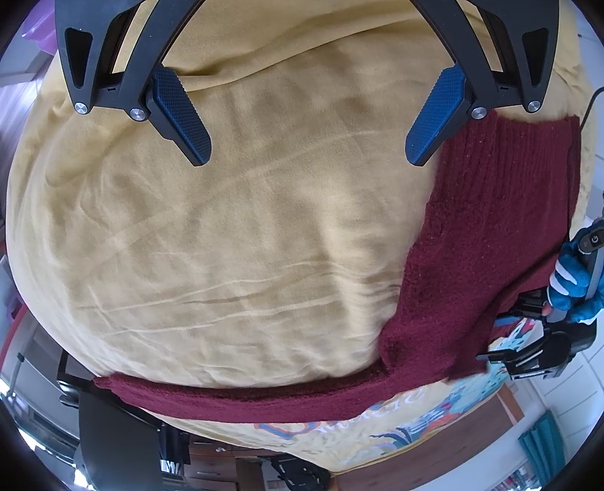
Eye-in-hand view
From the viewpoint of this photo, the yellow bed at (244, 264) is 157 mm away.
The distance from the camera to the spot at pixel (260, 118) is 120 mm.
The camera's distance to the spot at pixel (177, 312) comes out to 164 mm.
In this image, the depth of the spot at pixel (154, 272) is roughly 144 mm.
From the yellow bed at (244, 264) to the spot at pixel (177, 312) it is 78 mm.
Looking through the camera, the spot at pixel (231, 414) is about 246 mm away.
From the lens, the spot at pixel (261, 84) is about 113 mm away.
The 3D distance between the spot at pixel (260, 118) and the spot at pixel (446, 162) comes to 125 mm.
